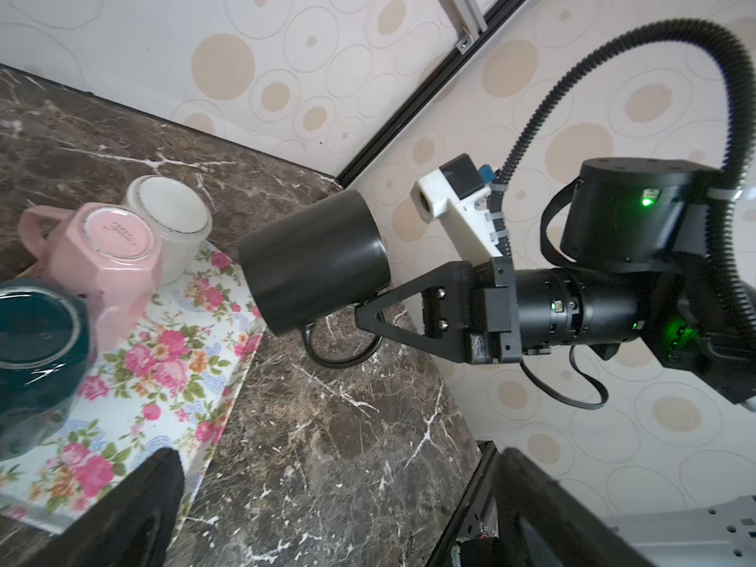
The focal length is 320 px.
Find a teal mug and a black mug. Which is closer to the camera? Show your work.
Teal mug: pixel (8, 355), depth ~ 16.3 cm
Black mug: pixel (312, 259), depth ~ 21.9 cm
Comparison: 16.3 < 21.9
Answer: teal mug
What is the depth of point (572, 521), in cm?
6.6
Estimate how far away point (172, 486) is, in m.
0.09
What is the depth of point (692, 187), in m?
0.19
